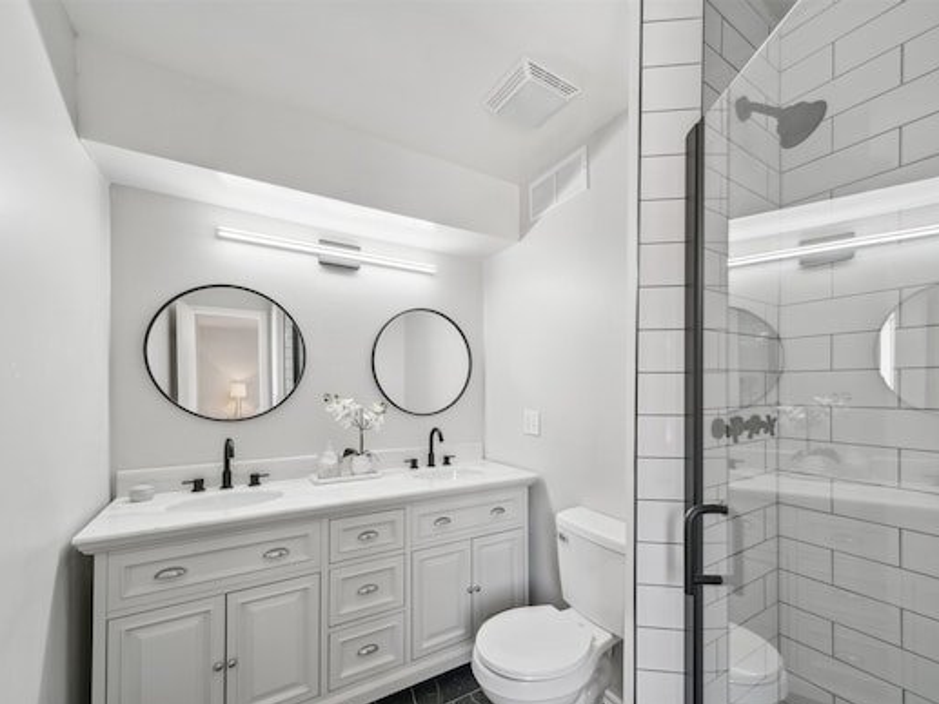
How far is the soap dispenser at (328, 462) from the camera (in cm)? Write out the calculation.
Opposite edges: (327, 441), (327, 479)
True span ≈ 17.5 cm
Span in pixels = 479 - 441 = 38 px
Focal length ≈ 440 px
Depth = focal length * true span / span in pixels = 440 * 17.5 / 38 = 202.6 cm
